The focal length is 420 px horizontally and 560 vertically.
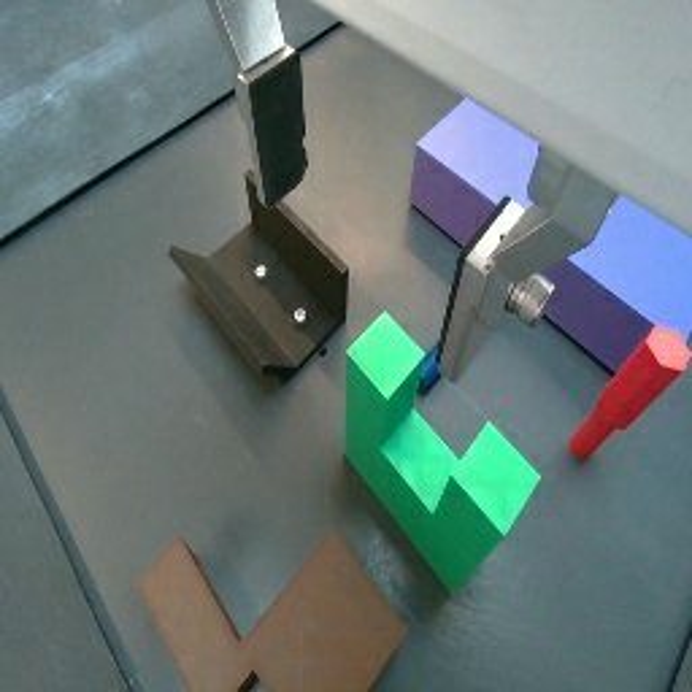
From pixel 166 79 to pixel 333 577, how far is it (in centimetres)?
42.2

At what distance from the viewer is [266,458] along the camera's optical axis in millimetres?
303

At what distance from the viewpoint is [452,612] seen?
0.260 m

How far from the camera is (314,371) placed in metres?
0.334

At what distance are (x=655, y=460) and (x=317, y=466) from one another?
245mm

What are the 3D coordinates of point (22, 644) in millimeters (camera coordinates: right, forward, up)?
(-172, 228, -122)

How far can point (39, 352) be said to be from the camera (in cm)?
34.1

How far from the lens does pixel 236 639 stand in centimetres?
22.8

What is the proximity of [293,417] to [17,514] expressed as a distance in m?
0.183

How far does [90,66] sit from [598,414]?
1.656 feet

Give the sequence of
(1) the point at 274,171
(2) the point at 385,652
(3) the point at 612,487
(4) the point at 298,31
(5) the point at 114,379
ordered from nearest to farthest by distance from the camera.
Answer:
1. (1) the point at 274,171
2. (2) the point at 385,652
3. (3) the point at 612,487
4. (5) the point at 114,379
5. (4) the point at 298,31

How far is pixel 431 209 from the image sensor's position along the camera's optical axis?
39.4cm

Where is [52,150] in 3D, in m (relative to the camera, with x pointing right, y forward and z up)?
(-0.277, 0.405, 0.143)

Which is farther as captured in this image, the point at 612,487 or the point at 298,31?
the point at 298,31

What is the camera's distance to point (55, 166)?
0.407 m

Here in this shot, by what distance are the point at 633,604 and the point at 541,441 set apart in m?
0.090

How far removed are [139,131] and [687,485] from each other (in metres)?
0.539

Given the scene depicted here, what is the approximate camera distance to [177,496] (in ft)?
0.955

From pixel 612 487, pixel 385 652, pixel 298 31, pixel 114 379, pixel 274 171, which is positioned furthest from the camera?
pixel 298 31

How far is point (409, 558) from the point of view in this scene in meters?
0.274

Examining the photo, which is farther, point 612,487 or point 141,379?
point 141,379

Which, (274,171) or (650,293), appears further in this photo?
(650,293)

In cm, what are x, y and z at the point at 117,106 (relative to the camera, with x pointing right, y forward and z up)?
(-22.8, 43.1, 18.5)
